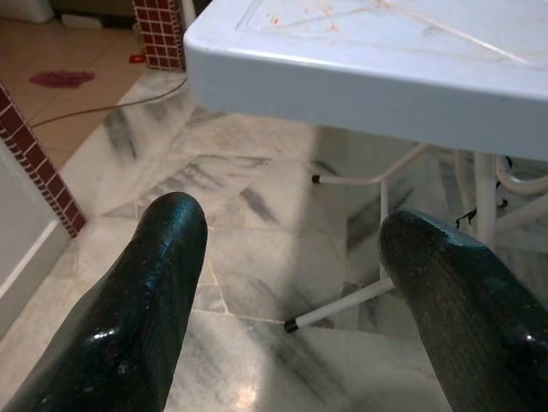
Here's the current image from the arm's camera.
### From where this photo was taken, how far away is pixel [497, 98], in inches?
about 7.8 in

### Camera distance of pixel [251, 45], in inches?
about 8.5 in

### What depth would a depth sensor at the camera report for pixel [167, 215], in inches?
about 3.4 in

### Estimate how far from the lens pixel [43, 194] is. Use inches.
about 34.3 in

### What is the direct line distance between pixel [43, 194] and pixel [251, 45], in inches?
about 33.8 in

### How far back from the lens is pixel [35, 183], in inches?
about 33.2 in

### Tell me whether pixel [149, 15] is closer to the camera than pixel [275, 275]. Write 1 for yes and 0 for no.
0

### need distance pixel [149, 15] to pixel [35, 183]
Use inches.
about 34.6 in

